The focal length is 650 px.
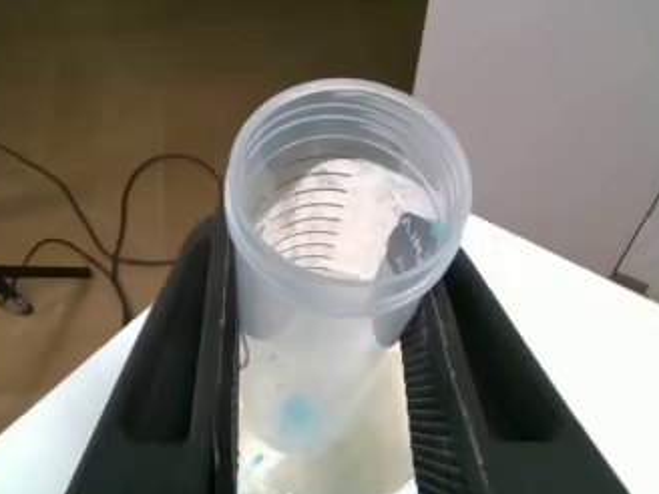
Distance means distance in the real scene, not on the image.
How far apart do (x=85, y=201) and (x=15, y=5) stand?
1011 mm

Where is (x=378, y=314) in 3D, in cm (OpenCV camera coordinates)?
(0.7, 1.0, 9.7)

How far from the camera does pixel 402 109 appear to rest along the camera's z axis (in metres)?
0.102

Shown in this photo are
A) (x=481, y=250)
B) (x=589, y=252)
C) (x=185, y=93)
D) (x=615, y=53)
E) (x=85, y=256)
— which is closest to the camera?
(x=481, y=250)

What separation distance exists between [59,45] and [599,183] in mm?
1530

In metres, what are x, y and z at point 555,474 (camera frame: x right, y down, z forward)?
(0.025, 0.026, 0.077)

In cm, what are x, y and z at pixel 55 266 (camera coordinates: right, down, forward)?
(-52.1, 3.6, 118.1)

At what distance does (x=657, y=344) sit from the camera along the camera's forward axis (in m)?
0.281

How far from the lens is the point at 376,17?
1.964 metres

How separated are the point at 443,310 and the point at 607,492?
0.033 metres

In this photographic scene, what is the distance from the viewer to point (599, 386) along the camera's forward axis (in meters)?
0.266

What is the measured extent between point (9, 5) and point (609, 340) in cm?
223.0

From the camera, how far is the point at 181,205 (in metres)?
1.428

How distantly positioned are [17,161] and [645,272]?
1.359m

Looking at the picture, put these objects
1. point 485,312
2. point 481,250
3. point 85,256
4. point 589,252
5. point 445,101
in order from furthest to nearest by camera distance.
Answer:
point 85,256 → point 589,252 → point 445,101 → point 481,250 → point 485,312

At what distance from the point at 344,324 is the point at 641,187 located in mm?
1062

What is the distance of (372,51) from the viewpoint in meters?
1.854

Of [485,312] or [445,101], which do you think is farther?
[445,101]

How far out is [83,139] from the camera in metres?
1.569

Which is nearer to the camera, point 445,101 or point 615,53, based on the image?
point 615,53

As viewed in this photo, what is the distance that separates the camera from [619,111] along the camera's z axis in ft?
3.205

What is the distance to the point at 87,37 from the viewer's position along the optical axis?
188.5 cm

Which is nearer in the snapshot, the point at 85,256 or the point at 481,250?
the point at 481,250
